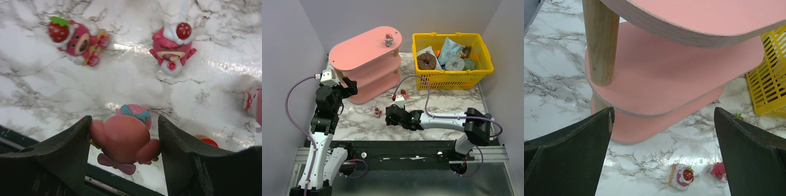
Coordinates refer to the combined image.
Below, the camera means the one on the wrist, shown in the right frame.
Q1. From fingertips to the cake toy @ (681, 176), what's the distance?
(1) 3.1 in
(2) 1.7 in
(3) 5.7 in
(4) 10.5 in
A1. 4

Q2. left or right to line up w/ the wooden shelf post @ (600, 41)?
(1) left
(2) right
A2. 1

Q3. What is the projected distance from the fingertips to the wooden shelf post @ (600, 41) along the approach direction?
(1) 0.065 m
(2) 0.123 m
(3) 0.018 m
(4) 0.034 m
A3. 1

